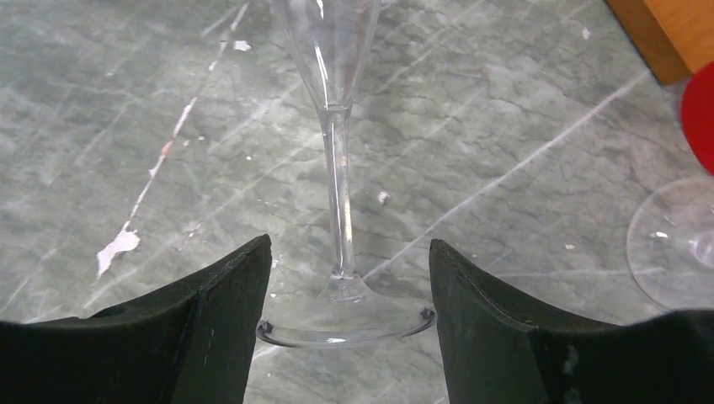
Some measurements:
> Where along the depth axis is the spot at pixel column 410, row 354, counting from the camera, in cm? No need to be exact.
19 cm
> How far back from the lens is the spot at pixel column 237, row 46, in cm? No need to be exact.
20 cm
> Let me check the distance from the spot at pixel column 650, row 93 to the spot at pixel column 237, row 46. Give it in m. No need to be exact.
0.21 m
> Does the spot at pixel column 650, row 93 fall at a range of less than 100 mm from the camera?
nope
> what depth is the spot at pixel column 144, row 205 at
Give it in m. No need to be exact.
0.20 m
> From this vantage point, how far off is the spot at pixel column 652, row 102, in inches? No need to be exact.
7 in
